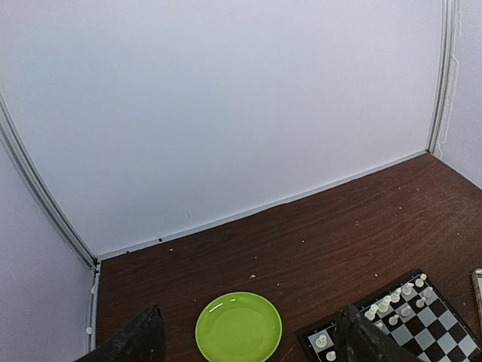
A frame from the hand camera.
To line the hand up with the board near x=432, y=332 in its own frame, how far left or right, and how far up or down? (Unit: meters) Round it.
0.31 to the right, then 0.26 down
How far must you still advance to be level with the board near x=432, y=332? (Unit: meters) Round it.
0.12
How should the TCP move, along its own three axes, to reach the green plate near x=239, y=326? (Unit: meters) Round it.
0.02 to the left, then 0.30 down, then 0.20 forward
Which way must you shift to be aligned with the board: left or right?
right
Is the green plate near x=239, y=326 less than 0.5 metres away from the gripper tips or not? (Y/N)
Y
